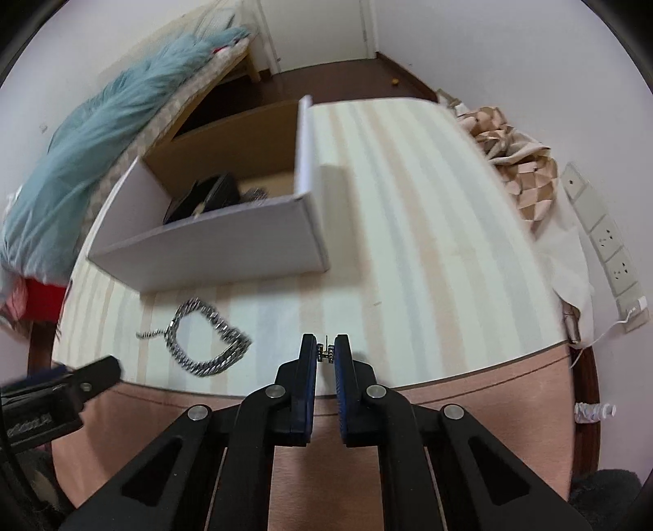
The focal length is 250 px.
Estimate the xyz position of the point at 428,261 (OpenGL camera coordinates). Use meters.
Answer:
(0.070, 0.011, -0.160)

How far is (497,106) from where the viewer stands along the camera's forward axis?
574 mm

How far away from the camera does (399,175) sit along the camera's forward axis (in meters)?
0.200

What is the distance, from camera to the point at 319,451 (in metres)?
0.117

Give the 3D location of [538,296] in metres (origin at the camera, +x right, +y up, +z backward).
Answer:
(0.153, -0.014, -0.132)

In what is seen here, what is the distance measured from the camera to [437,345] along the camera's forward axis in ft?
0.441

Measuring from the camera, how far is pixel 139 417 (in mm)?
136

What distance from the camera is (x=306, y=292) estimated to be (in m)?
0.163

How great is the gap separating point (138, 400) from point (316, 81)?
193.9 centimetres

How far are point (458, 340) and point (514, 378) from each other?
4.9 centimetres

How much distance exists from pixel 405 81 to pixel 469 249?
1734 millimetres

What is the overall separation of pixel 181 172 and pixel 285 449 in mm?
255

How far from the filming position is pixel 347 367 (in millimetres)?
93

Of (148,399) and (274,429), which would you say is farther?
(148,399)

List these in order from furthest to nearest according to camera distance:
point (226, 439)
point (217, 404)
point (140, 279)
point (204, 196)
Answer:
1. point (204, 196)
2. point (140, 279)
3. point (217, 404)
4. point (226, 439)

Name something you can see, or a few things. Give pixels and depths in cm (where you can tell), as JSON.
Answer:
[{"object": "open white box", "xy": [229, 249], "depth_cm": 13.8}, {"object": "tiny silver earring", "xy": [325, 354], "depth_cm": 12.9}, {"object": "chunky silver chain bracelet", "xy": [205, 341]}, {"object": "desk", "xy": [429, 213], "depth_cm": 17.7}]

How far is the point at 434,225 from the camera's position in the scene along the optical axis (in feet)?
0.564

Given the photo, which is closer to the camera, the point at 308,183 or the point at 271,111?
the point at 308,183
